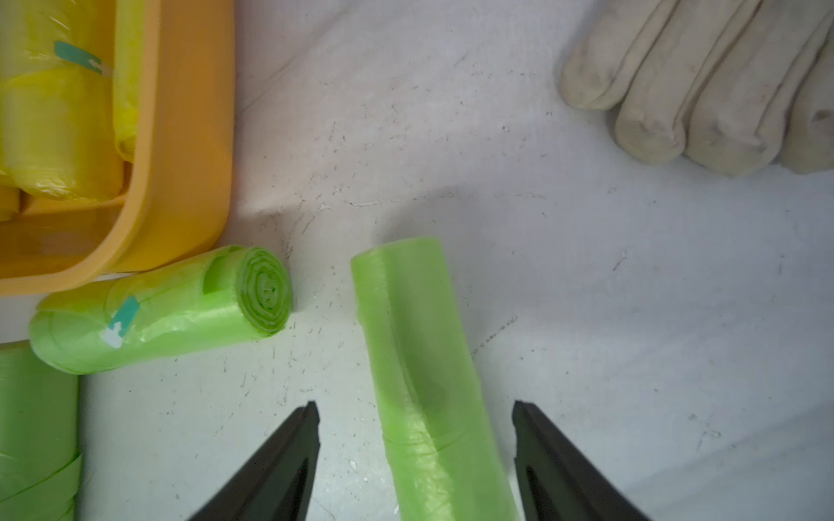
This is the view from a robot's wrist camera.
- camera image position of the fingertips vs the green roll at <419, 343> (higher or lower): Lower.
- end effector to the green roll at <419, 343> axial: 1.6 inches.
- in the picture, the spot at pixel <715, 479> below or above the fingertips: Below.
